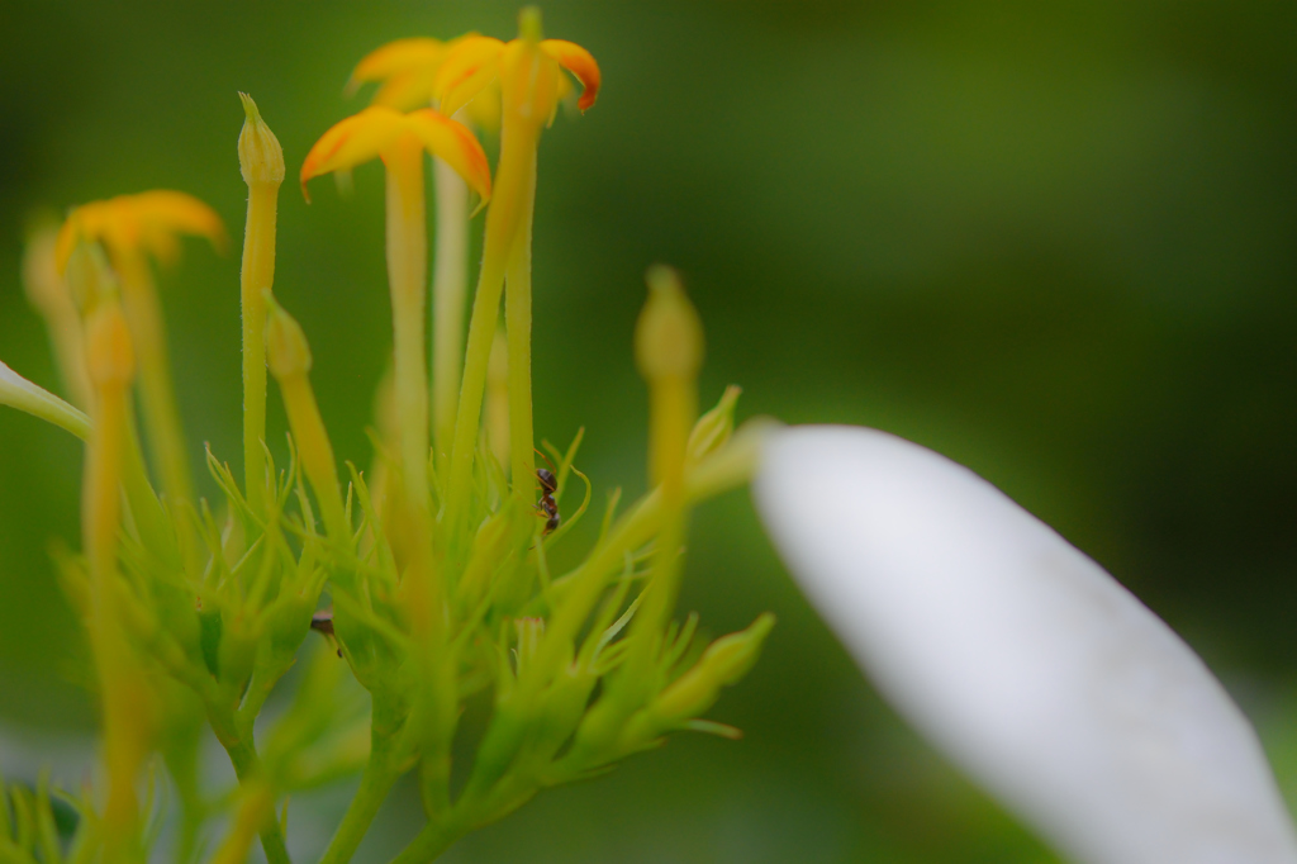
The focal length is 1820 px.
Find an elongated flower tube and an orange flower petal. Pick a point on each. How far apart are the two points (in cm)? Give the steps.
Elongated flower tube: pixel (105, 583), depth ~ 9.9 cm
Orange flower petal: pixel (352, 142), depth ~ 11.3 cm
Offset in the image plane ~ 2.8 cm
Depth offset = 11.3 - 9.9 = 1.4 cm
Total distance = sqrt(offset in the image plane**2 + depth offset**2) = sqrt(2.8**2 + 1.4**2) = 3.1 cm
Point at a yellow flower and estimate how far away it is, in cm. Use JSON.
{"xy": [390, 137], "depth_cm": 11.4}
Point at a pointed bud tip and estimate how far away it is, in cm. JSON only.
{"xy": [668, 330], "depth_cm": 9.6}
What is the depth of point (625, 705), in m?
0.11
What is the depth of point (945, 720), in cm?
10.5
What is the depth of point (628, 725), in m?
0.11
